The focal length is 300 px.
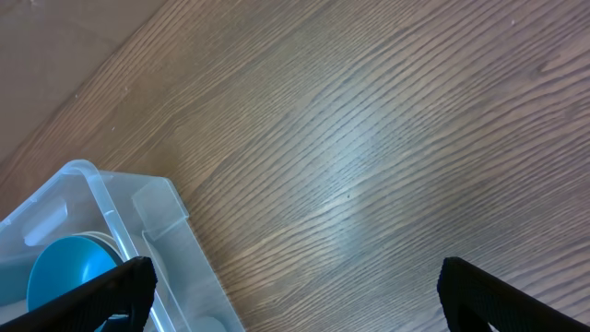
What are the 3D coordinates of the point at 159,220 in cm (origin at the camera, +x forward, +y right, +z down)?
(43.9, -19.5, 8.3)

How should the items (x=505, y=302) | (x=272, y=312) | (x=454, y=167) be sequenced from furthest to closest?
(x=272, y=312) > (x=454, y=167) > (x=505, y=302)

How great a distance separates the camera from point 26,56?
1.369 ft

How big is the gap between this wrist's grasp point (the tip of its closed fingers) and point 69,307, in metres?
0.057

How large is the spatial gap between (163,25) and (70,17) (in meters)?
0.116

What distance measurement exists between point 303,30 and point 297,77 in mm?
60

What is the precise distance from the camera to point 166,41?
17.42 inches

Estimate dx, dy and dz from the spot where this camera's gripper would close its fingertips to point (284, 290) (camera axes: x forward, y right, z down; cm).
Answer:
(28.7, -1.0, 12.5)

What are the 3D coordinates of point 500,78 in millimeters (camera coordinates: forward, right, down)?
(313, 219, -91)

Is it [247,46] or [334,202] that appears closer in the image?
[334,202]

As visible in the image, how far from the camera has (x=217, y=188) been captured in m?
0.414

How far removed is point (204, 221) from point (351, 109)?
0.251 m

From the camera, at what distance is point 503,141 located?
1.020 feet

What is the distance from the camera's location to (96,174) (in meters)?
0.309

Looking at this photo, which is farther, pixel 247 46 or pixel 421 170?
pixel 247 46

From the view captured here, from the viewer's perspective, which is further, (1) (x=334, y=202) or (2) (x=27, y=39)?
(2) (x=27, y=39)

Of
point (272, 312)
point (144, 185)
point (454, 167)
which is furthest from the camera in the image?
point (144, 185)

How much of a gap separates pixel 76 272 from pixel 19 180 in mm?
260

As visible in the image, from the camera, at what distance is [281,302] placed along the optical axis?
38.3 centimetres

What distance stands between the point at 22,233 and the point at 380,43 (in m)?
0.503

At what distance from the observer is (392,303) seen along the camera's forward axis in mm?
342

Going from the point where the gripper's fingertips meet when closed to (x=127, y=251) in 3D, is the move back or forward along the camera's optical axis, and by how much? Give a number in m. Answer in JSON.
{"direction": "forward", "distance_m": 0.198}

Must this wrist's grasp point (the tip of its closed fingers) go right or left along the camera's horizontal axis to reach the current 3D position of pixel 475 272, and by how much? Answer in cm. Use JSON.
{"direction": "right", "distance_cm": 4.8}

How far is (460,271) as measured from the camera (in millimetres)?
82

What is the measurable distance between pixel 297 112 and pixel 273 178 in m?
0.089

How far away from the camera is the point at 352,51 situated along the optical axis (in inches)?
14.17

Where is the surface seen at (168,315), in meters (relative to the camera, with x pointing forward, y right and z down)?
(0.281, -0.118, 0.143)
